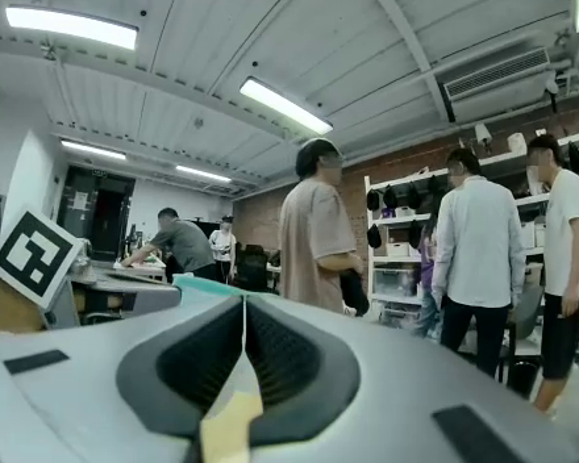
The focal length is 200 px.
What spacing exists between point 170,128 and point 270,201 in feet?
9.349

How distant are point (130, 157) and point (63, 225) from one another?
240.0cm

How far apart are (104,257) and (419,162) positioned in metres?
6.353

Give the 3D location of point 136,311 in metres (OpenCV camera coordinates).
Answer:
(-0.145, 0.086, 0.158)

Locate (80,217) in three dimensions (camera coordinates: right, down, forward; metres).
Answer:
(-4.708, -0.117, 3.042)

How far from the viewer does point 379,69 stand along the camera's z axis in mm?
1677

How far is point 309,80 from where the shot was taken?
6.154ft

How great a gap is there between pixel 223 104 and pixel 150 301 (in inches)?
102.76

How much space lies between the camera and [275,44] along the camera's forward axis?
4.480 ft

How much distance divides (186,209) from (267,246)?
2217 millimetres

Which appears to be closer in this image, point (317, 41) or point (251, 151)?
point (317, 41)

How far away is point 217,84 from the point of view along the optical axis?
179.3 cm

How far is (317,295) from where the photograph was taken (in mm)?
806

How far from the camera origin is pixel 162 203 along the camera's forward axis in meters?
4.082

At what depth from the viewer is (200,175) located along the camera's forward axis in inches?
161.68

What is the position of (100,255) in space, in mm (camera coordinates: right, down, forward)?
(-4289, 762, 3391)

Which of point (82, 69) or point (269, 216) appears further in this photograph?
point (269, 216)

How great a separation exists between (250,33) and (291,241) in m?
1.824

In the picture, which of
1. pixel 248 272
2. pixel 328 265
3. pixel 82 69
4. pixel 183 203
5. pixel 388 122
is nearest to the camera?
pixel 328 265

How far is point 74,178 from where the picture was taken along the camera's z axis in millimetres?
2843

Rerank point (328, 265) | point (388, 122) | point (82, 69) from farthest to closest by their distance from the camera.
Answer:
point (388, 122), point (82, 69), point (328, 265)

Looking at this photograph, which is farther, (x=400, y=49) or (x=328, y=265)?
(x=400, y=49)

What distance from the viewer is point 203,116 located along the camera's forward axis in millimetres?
2389
